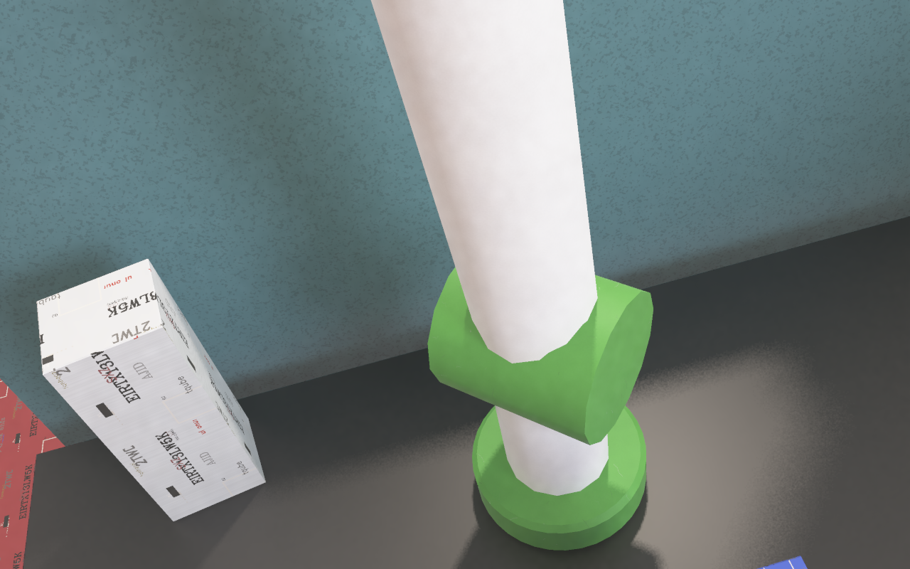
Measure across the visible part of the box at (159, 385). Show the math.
Physical size ≈ 9.5 cm
Opposite edges: (91, 429), (208, 355)
Size in the image = √((208 - 91)² + (429 - 355)²) = 138 px
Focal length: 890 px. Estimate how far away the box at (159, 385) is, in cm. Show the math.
Depth = focal length · physical size / size in the image = 890 · 9.5 / 138 = 61.3 cm
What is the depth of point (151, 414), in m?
0.591
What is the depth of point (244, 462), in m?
0.664
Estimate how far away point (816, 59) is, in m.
0.678
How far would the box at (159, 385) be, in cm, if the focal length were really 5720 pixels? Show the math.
Depth = focal length · physical size / size in the image = 5720 · 9.5 / 138 = 393.8 cm
